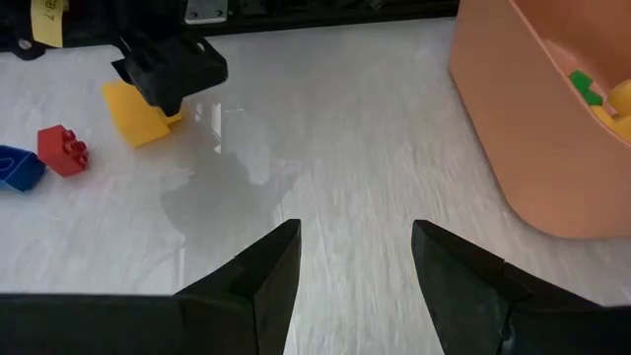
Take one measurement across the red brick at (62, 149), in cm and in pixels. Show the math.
Actual size ~ 3.5 cm
Opposite edges: (47, 166), (75, 136)
Size in the image = sqrt((75 - 47)**2 + (166 - 136)**2) = 41 px
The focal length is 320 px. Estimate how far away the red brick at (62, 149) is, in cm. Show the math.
Distance from the camera = focal length * actual size / size in the image = 320 * 3.5 / 41 = 27.3 cm
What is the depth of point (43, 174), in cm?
29.4
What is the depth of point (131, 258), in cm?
25.2
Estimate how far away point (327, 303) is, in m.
0.23
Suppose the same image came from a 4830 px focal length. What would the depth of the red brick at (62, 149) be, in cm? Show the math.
Distance from the camera = focal length * actual size / size in the image = 4830 * 3.5 / 41 = 412.3 cm
